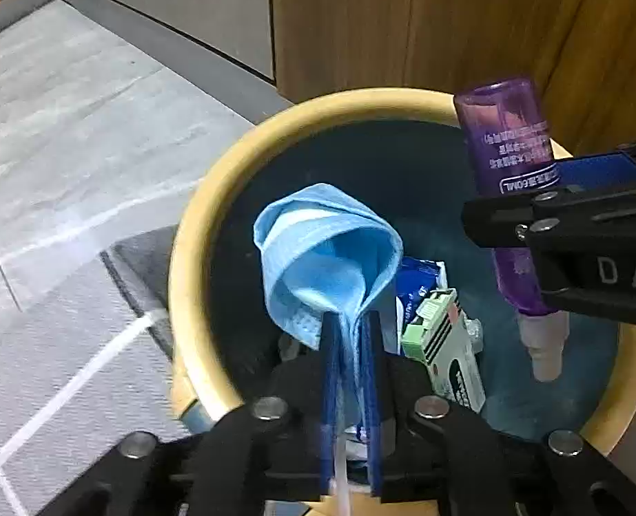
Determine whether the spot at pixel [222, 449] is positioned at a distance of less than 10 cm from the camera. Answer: yes
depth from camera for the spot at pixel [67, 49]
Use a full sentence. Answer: The picture puts the spot at pixel [67, 49] at a depth of 79.3 cm.
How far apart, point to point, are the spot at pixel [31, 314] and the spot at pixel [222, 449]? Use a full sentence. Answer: Taking depth into account, the spot at pixel [31, 314] and the spot at pixel [222, 449] are 21.2 cm apart.
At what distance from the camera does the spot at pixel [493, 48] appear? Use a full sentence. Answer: The camera's distance to the spot at pixel [493, 48] comes out to 27.3 cm.
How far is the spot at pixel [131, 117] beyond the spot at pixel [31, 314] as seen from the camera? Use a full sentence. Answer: From the viewpoint, the spot at pixel [131, 117] is farther than the spot at pixel [31, 314] by approximately 43.4 cm.
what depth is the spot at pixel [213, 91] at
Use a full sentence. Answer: Relative to the camera, the spot at pixel [213, 91] sits at a depth of 65.2 cm.
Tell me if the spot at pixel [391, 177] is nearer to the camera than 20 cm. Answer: no
